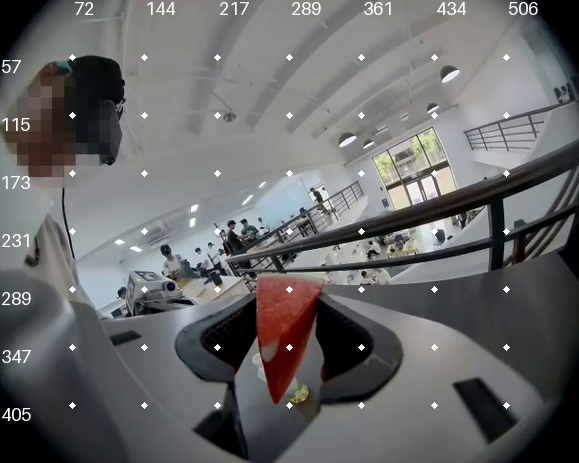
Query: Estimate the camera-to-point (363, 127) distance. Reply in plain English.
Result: From the lens, point (363, 127) is about 15.0 feet away.
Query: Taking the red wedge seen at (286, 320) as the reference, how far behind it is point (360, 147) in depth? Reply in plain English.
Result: Point (360, 147) sits deeper in the scene than the red wedge seen at (286, 320), by 16.6 feet.
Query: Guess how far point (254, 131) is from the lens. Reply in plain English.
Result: Measured from the camera, point (254, 131) is 10.3 feet away.
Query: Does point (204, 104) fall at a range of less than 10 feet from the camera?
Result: Yes
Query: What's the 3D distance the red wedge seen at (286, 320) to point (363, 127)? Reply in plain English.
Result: The red wedge seen at (286, 320) and point (363, 127) are 22.4 feet apart.
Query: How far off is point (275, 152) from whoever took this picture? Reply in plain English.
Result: In camera coordinates, point (275, 152) has a depth of 11.6 feet.
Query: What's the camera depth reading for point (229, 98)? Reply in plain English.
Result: Point (229, 98) sits 6.4 feet from the camera.
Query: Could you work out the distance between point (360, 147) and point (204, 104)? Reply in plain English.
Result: Taking depth into account, point (360, 147) and point (204, 104) are 19.0 feet apart.
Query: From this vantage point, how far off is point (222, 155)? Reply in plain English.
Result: The distance from the camera to point (222, 155) is 8.5 feet.
